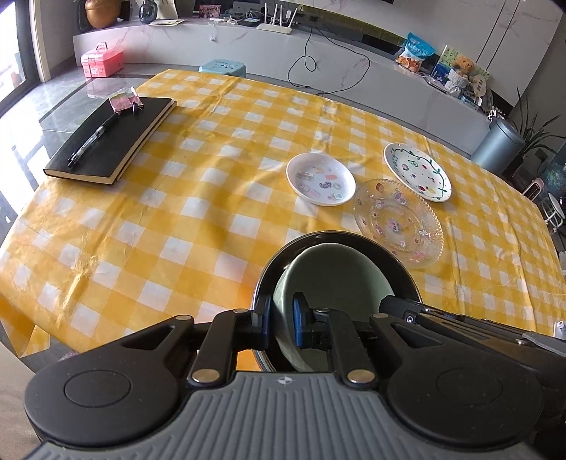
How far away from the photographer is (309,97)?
0.53 m

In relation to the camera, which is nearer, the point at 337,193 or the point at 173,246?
the point at 173,246

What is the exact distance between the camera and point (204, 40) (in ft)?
4.14

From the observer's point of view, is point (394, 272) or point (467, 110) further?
point (467, 110)

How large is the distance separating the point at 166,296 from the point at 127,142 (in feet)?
0.78

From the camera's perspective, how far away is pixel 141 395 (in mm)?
47

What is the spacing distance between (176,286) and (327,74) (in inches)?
61.07

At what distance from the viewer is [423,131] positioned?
1489 mm

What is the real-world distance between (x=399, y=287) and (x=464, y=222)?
329 millimetres

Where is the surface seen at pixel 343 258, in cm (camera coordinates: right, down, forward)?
(4.1, 1.5, 17.8)

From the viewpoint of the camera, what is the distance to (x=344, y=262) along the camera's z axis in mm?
179

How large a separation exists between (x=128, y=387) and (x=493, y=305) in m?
0.47

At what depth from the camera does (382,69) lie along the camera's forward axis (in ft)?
4.10

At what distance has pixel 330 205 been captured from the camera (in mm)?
341

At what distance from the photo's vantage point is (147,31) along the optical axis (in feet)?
3.91

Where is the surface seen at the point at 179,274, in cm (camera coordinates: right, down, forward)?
(-10.9, 4.0, 25.9)

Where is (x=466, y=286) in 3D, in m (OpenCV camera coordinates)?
(0.276, 0.076, 0.325)

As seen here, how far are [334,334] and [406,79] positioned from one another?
1683 millimetres

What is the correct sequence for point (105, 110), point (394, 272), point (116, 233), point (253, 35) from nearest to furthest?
point (394, 272)
point (116, 233)
point (105, 110)
point (253, 35)

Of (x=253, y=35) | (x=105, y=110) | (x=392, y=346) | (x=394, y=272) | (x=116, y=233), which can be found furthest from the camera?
(x=253, y=35)

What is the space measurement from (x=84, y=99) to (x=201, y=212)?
5.250 ft

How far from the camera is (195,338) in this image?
88 mm

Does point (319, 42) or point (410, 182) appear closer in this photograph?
point (410, 182)
